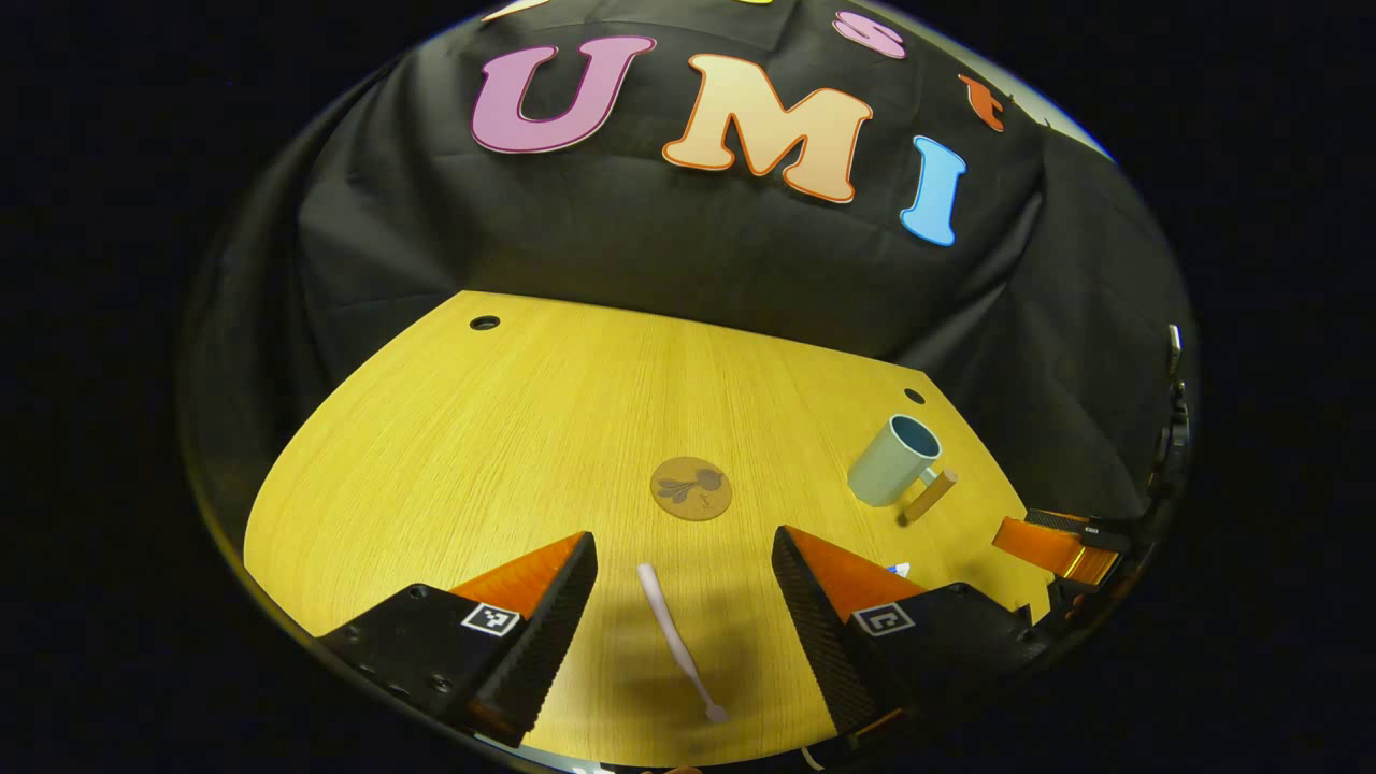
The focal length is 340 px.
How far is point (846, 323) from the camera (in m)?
0.634
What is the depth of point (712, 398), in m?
0.464
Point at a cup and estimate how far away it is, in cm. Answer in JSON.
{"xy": [900, 455], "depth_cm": 29.4}
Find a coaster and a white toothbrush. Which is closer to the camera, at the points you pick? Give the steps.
Coaster: at (690, 487), depth ≈ 33.3 cm
White toothbrush: at (642, 568), depth ≈ 24.9 cm
Compare the depths: 24.9 < 33.3
Answer: white toothbrush
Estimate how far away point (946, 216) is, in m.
0.433
